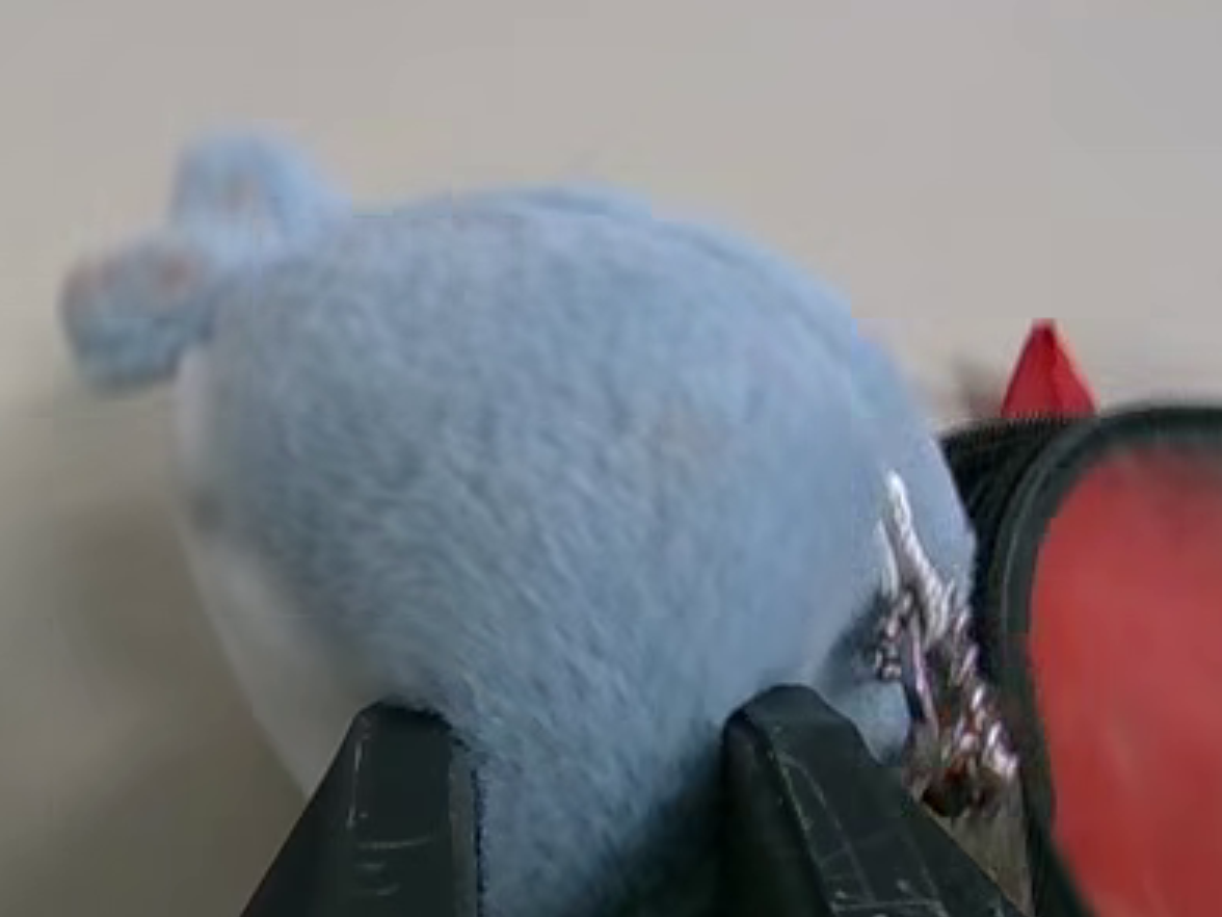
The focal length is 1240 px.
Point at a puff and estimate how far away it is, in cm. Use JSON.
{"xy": [550, 572], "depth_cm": 8.6}
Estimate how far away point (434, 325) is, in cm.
9.3
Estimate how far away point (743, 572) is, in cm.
8.8
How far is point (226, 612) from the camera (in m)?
0.100
